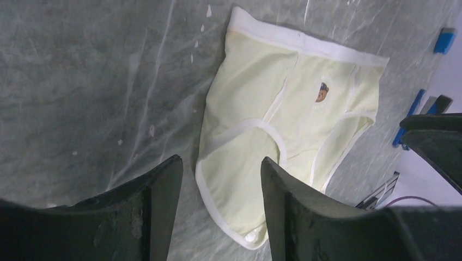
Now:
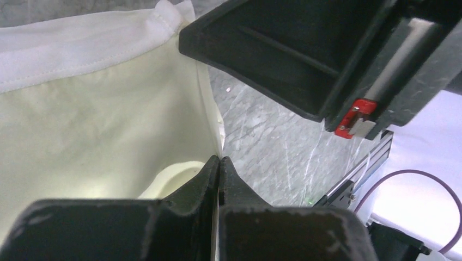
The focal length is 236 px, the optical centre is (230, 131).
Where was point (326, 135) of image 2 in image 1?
[379, 152]
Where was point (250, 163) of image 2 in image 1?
[356, 150]
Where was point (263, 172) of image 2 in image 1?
[356, 160]
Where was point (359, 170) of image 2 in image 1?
[380, 192]
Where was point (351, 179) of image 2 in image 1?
[375, 196]
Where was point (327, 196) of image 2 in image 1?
[363, 202]
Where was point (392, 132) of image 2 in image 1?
[398, 173]
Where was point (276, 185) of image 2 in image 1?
[355, 174]
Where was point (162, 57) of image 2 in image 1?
[370, 74]
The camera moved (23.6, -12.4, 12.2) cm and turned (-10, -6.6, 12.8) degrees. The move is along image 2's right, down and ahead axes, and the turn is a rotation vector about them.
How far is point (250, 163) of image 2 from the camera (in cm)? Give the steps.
In image 1: (356, 150)
Lens distortion: small
With the camera's turn undone = (356, 150) rotated by (10, 6.6, -12.8) degrees = (391, 75)
Disparity in x = 391 - 250 = 141 px
Pixels from centre = 391 - 230 = 161 px
Depth = (focal length * move right - pixels from centre * move ahead) / disparity = (236 * 23.6 - 161 * 12.2) / 141 = (5569.6 - 1964.2) / 141 = 3605.4 / 141 = 25.6 cm
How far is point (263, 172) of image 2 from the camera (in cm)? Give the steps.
In image 1: (356, 160)
Lens distortion: small
With the camera's turn undone = (356, 160) rotated by (10, 6.6, -12.8) degrees = (393, 86)
Disparity in x = 393 - 263 = 130 px
Pixels from centre = 393 - 230 = 163 px
Depth = (focal length * move right - pixels from centre * move ahead) / disparity = (236 * 23.6 - 163 * 12.2) / 130 = (5569.6 - 1988.6) / 130 = 3581 / 130 = 27.5 cm
